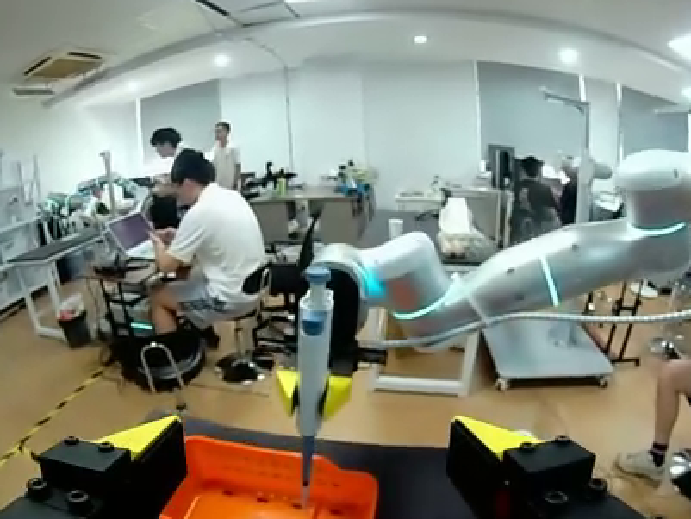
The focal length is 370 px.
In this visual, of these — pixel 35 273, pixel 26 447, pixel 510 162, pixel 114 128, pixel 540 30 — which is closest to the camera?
pixel 26 447

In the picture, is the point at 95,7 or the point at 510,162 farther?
the point at 510,162

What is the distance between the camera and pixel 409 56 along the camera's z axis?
4374 millimetres

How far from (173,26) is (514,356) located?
12.851 feet

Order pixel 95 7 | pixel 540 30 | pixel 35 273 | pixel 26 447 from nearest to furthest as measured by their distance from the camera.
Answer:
pixel 26 447
pixel 95 7
pixel 540 30
pixel 35 273

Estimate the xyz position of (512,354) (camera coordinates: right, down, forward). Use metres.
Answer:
(1.007, 0.544, 1.973)

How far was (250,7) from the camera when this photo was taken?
2647 mm

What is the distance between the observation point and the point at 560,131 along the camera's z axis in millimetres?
4451

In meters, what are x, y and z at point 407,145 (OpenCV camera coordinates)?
(0.864, -1.560, 4.810)

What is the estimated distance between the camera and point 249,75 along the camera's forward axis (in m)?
4.84

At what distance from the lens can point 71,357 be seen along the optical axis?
6.979 feet

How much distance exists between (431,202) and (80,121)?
5.17m

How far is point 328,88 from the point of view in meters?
4.64

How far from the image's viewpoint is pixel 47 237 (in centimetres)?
353.3

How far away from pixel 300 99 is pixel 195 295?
3.87m

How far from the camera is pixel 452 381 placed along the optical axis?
1.80 meters

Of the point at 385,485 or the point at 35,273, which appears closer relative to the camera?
the point at 385,485

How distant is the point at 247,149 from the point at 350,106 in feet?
5.46

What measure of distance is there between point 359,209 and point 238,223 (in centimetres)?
225.5

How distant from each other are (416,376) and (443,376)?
0.548 feet

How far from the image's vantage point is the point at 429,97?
458.5 cm

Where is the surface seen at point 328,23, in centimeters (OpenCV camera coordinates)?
(-11.3, -230.8, 302.8)

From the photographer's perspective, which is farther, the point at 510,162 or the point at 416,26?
the point at 510,162
